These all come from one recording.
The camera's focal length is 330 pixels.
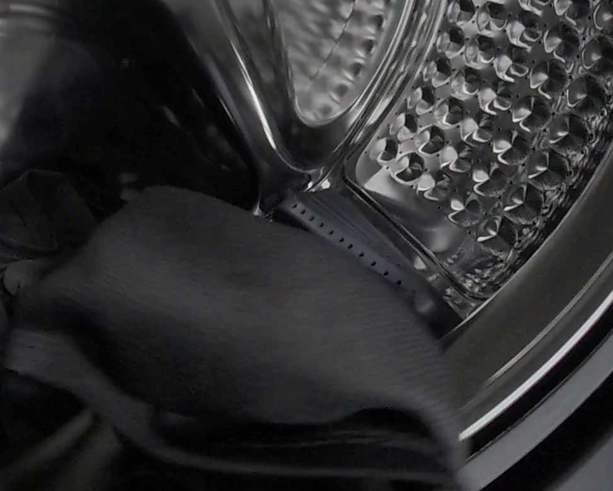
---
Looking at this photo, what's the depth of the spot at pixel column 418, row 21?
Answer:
around 247 mm
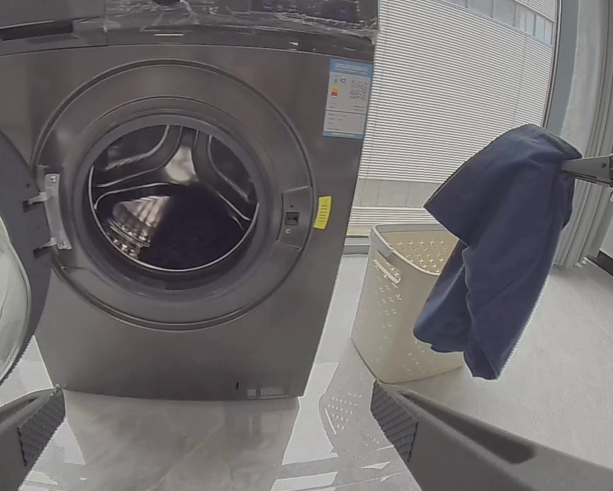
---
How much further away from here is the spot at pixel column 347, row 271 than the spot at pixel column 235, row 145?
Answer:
around 911 mm
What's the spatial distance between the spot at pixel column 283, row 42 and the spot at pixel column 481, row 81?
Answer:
around 1405 mm
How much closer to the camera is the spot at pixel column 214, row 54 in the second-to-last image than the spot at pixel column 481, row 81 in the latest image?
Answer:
1221 mm
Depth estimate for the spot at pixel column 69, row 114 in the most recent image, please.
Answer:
around 353 mm
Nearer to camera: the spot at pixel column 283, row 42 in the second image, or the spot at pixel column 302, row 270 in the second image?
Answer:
the spot at pixel column 283, row 42 in the second image
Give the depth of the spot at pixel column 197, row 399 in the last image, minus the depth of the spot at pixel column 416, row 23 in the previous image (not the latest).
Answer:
428 mm
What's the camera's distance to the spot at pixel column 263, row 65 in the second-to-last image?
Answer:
around 206 mm
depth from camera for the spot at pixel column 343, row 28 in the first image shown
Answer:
around 242 mm
